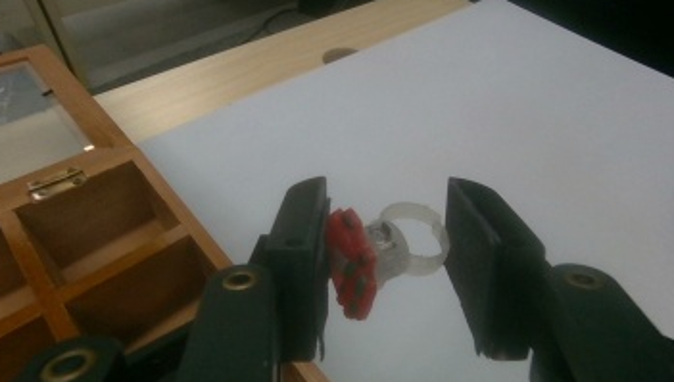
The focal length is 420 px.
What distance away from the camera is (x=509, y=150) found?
0.333 metres

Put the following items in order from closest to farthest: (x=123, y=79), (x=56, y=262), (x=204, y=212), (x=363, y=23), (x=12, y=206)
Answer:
(x=12, y=206) → (x=56, y=262) → (x=204, y=212) → (x=363, y=23) → (x=123, y=79)

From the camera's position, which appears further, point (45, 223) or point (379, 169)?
point (379, 169)

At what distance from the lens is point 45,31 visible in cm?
113.1

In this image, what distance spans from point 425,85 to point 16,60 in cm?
33.2

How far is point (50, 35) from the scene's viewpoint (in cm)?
114.6

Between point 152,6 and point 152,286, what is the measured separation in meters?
1.790

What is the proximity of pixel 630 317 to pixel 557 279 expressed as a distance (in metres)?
0.011

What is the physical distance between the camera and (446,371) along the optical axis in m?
0.217

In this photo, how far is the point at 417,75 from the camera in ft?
1.275

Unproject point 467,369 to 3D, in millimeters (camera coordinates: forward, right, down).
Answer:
(219, 69, 94)

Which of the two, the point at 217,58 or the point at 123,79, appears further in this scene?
the point at 123,79

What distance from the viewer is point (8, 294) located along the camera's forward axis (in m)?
0.223

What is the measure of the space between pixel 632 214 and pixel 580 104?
13.0 cm

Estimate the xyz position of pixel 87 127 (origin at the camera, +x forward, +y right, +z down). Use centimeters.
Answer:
(25.4, -15.0, -3.8)

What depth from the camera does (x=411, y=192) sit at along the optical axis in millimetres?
294

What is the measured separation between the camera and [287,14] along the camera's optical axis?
5.692 ft
